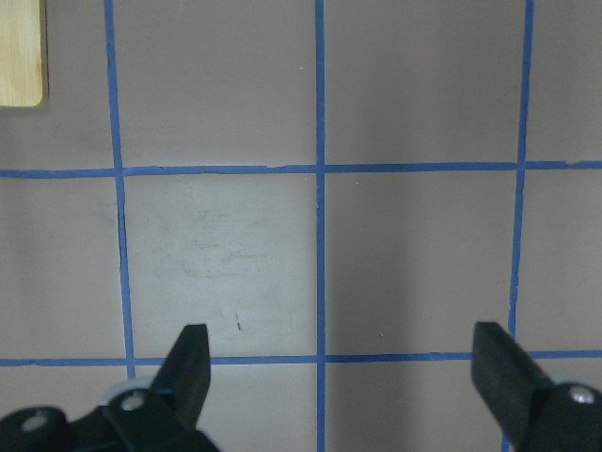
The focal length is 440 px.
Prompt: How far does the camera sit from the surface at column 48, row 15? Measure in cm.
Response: 49.8 centimetres

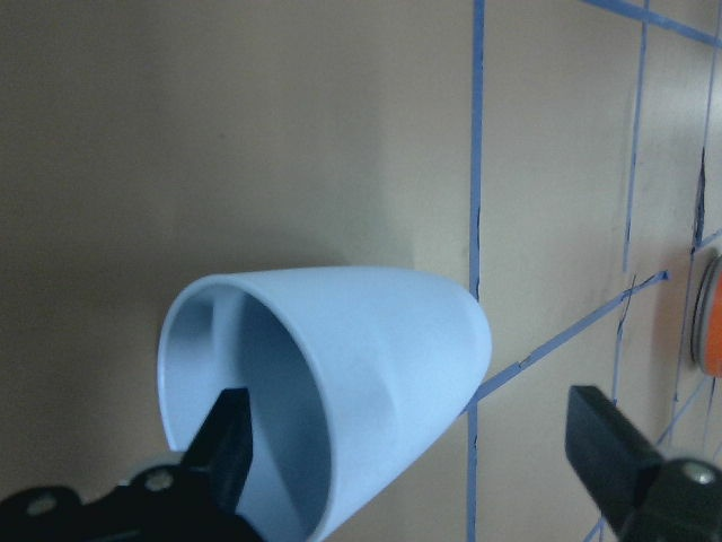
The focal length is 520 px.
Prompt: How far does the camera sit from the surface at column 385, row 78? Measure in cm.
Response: 22.4 centimetres

